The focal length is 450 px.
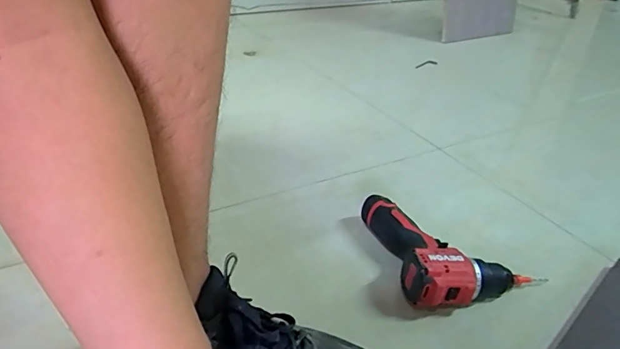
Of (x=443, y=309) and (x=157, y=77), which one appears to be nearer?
(x=157, y=77)

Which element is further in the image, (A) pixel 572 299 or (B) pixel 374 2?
(B) pixel 374 2

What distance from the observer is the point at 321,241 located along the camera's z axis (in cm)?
64.0

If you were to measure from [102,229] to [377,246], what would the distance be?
44.5 centimetres

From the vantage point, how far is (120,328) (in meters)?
0.254

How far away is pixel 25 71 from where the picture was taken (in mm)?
223

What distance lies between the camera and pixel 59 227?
0.237 meters

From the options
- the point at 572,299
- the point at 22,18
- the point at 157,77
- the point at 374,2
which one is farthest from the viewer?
the point at 374,2

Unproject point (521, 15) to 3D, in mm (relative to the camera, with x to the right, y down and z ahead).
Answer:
(1031, -775, 2192)

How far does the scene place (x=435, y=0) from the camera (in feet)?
5.373

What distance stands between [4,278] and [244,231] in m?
0.300

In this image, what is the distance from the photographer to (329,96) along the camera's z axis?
3.763ft

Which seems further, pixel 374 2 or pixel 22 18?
pixel 374 2

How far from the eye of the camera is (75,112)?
9.26 inches

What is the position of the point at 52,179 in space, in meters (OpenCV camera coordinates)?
(-0.134, 0.002, 0.233)

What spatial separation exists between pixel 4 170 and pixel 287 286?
38.8cm

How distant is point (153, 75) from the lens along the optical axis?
0.292m

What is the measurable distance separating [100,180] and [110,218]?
0.072 ft

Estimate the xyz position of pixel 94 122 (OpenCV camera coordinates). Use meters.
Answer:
(-0.116, -0.028, 0.241)

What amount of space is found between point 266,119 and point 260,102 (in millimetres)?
70

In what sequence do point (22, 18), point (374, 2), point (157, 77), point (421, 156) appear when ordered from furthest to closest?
point (374, 2), point (421, 156), point (157, 77), point (22, 18)

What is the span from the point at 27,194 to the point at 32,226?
18mm

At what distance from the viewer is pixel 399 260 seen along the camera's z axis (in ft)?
1.993
